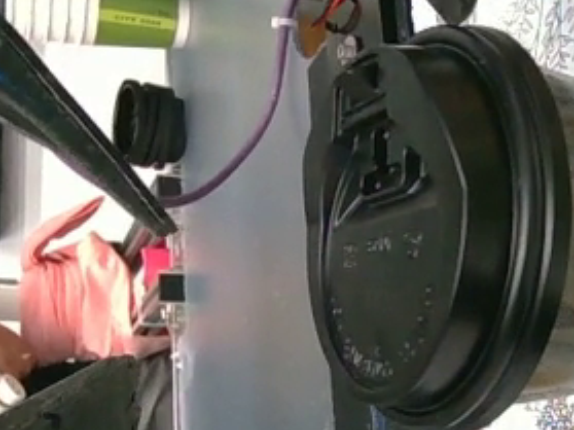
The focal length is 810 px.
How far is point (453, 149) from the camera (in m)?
0.15
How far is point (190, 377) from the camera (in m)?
0.80
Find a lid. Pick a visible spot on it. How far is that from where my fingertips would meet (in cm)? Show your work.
Where the fingertips would meet: at (363, 374), depth ≈ 14.9 cm
Lid: at (437, 153), depth ≈ 15.0 cm
Ahead = object depth - fingertip depth = 15.0 - 14.9 = 0.1 cm
Right of the fingertips ≈ 1.4 cm
Down from the fingertips ≈ -4.1 cm
Total distance = √(ahead² + right² + down²) = √(0.1² + 1.4² + (-4.1)²) = 4.3 cm
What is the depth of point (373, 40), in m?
0.43
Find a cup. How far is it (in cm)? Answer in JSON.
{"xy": [515, 219], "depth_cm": 14.5}
